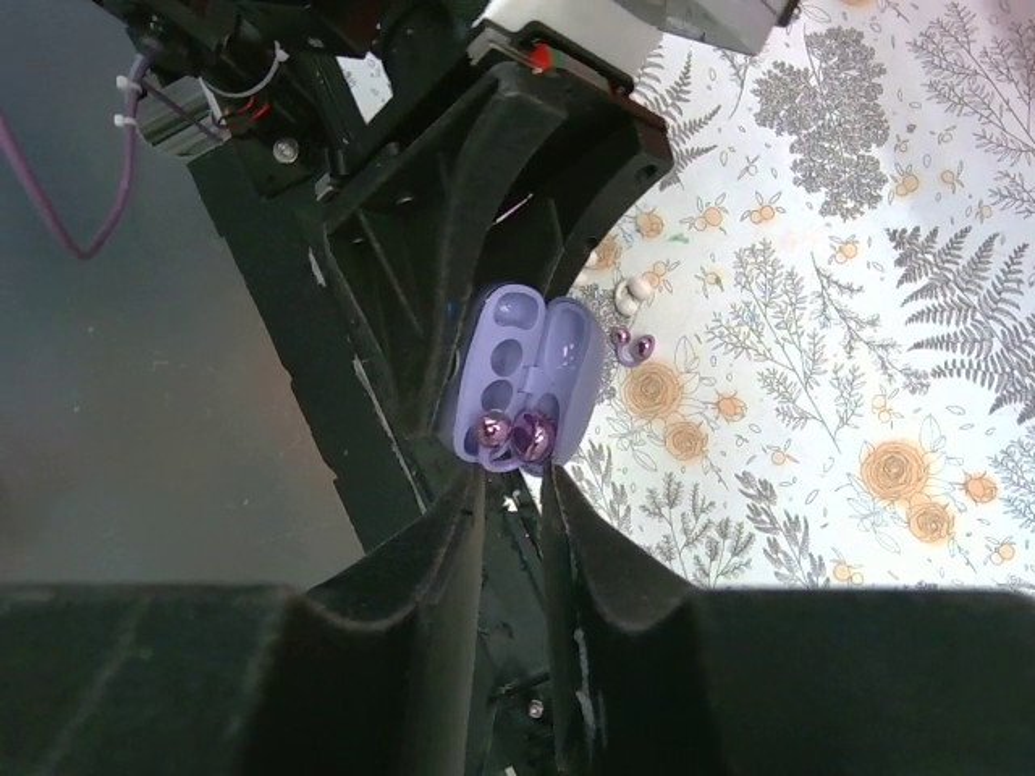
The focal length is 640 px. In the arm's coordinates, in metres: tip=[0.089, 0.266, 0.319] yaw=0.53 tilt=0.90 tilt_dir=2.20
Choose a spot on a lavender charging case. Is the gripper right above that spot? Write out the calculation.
Lavender charging case: pixel (529, 351)
Where the gripper would land: (568, 432)
Gap right in the image ≈ -0.003 m
Gap up in the image ≈ 0.035 m
Image right, in the arm's axes = (cos(yaw), sin(yaw)) = (cos(0.53), sin(0.53)) = (0.863, 0.506)
Image up, in the arm's axes = (-sin(yaw), cos(yaw)) = (-0.506, 0.863)
Move = gap right × image right + gap up × image up = -0.003 × (0.863, 0.506) + 0.035 × (-0.506, 0.863) = (-0.020, 0.029) m
New position = tip + move = (0.089, 0.266) + (-0.020, 0.029) = (0.069, 0.295) m
Distance to move = √((-0.020)² + 0.029²) = 0.035 m
Lined up (within 0.02 m)? 0.035 ≥ 0.02, so no
